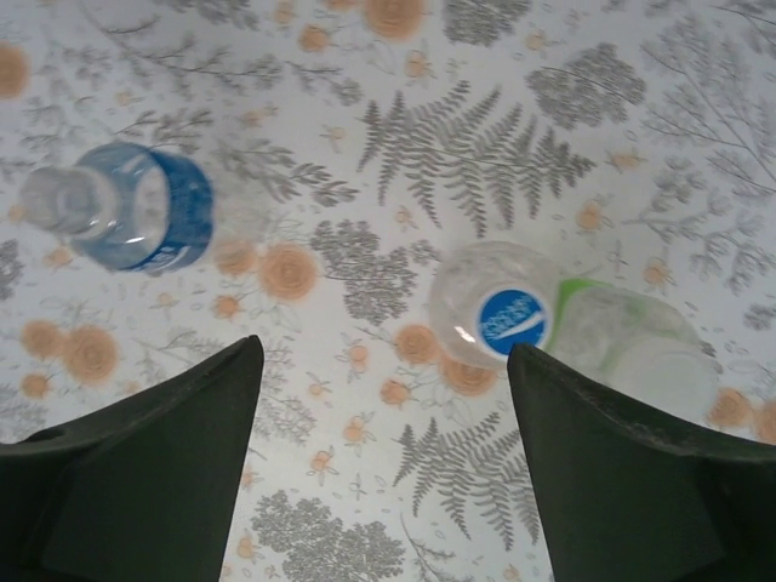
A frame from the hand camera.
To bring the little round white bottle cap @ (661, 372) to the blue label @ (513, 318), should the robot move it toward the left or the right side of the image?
Left.
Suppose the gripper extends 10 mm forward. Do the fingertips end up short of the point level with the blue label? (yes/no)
Yes.
